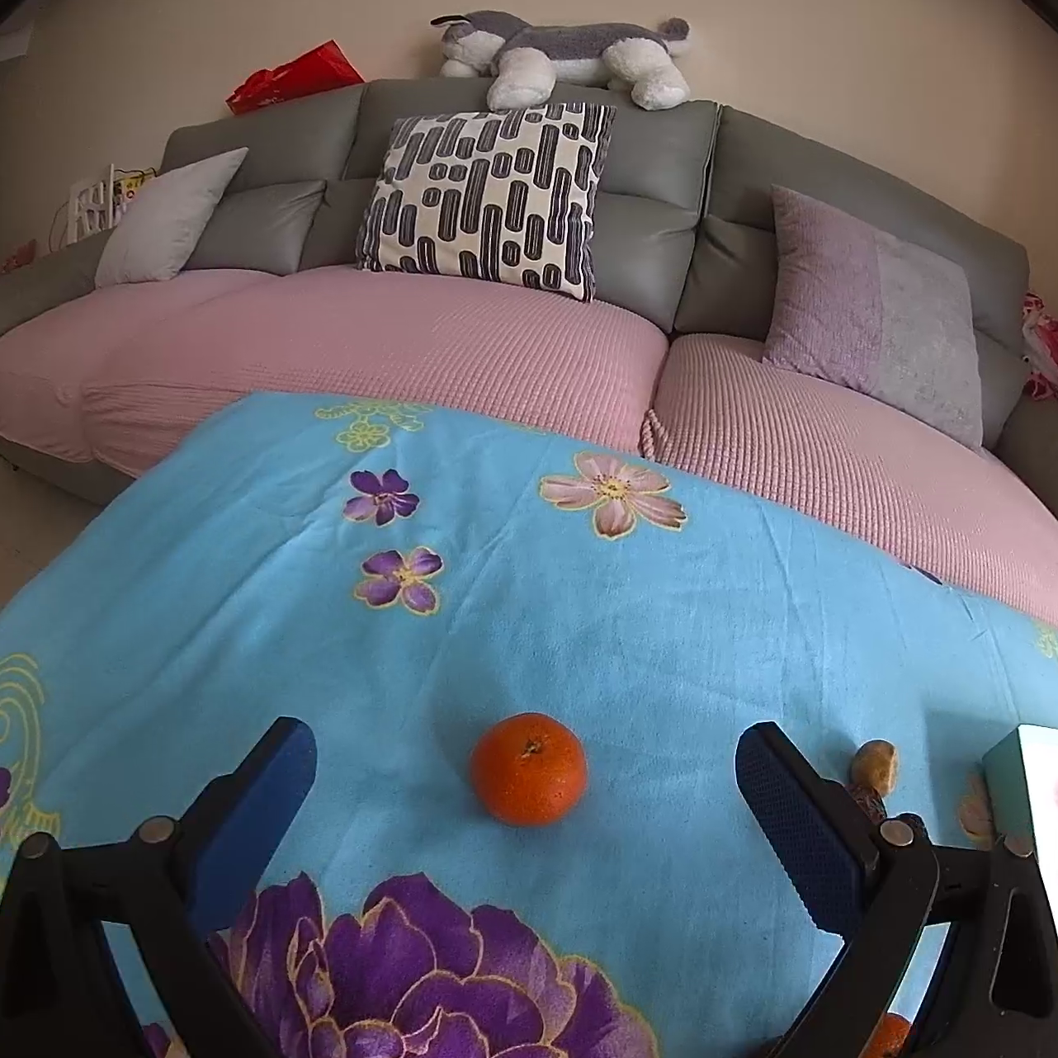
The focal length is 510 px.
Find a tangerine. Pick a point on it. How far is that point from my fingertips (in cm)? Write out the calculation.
Where the fingertips would meet: pixel (521, 705), depth ≈ 13.1 cm
Tangerine: pixel (528, 768), depth ≈ 14.9 cm
Forward = object depth - fingertip depth = 14.9 - 13.1 = 1.8 cm
Right of the fingertips ≈ 0.2 cm
Down from the fingertips ≈ 2.6 cm
Total distance = √(forward² + right² + down²) = √(1.8² + 0.2² + 2.6²) = 3.2 cm
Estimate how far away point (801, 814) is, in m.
0.077
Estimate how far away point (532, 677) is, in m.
0.201
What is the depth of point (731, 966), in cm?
12.1
